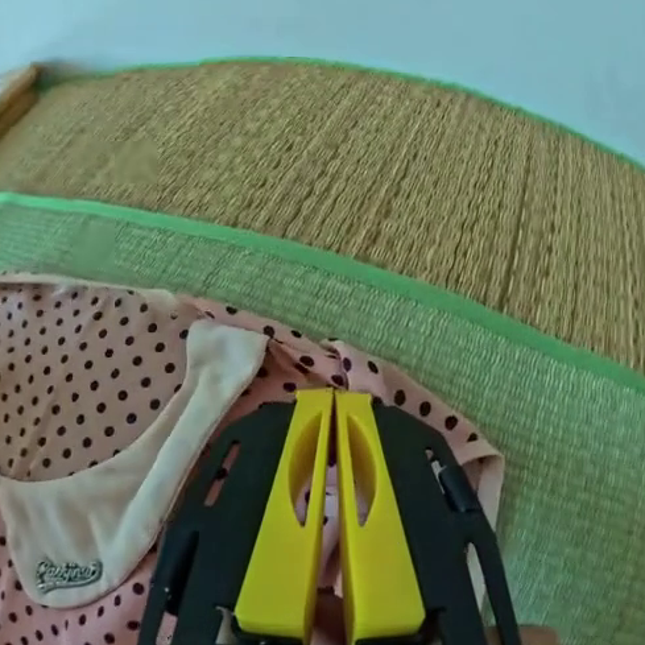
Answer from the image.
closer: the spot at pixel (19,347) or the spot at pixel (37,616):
the spot at pixel (37,616)
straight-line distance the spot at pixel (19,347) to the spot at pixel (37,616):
266mm
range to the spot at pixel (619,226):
352mm
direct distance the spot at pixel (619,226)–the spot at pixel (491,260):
196mm
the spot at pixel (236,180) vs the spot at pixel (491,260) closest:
the spot at pixel (491,260)
